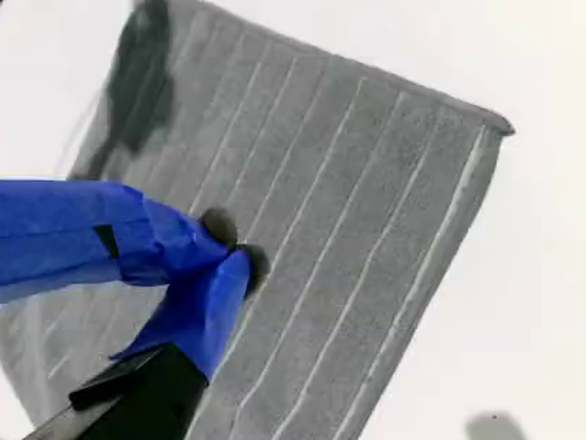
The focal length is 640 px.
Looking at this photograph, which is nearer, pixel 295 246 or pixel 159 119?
pixel 295 246

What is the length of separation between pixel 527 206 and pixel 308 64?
12.8cm

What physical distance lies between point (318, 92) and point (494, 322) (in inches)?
5.16

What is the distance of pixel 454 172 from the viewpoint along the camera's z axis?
0.838ft

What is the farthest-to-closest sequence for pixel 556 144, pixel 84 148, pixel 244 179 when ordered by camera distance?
pixel 84 148 > pixel 244 179 > pixel 556 144

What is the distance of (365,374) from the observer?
10.50 inches

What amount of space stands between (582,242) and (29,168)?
0.398 metres

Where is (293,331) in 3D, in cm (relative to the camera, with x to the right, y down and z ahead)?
(0.0, 5.0, 28.9)

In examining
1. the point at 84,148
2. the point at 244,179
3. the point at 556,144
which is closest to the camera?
the point at 556,144

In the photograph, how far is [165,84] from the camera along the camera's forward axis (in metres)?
0.379

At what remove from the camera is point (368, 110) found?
0.278 m

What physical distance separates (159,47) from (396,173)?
19.9cm

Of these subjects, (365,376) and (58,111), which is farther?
(58,111)

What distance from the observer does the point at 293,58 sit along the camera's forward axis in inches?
12.52

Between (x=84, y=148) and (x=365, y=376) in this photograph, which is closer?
(x=365, y=376)

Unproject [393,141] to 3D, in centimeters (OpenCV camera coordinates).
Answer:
(4.2, -3.3, 26.6)

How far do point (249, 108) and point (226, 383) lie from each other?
0.137 m

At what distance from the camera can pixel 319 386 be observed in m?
0.276

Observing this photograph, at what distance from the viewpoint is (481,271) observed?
0.246 m

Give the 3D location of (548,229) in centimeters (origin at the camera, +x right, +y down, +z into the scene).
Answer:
(9.2, 0.3, 23.2)

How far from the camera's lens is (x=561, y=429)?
0.218 m

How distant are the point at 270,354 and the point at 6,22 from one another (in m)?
0.429

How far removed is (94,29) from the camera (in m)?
0.454
